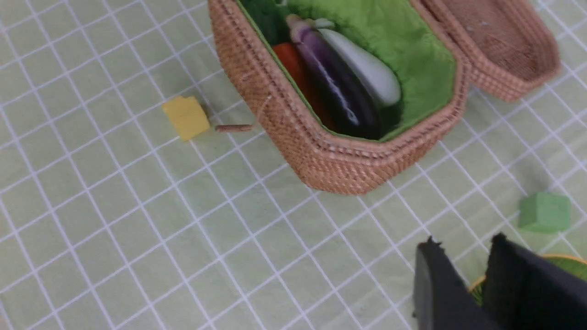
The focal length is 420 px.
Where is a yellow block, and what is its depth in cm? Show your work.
Location: (184, 111)
Opposite edges: (175, 97), (198, 133)
Span in pixels = √((198 − 175)² + (133 − 97)²) = 43 px
Actual span ≈ 4.5 cm
Depth = focal length × actual span / span in pixels = 420 × 4.5 / 43 = 44.0 cm
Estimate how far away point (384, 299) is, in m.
0.43
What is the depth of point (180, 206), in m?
0.45
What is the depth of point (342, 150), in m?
0.34
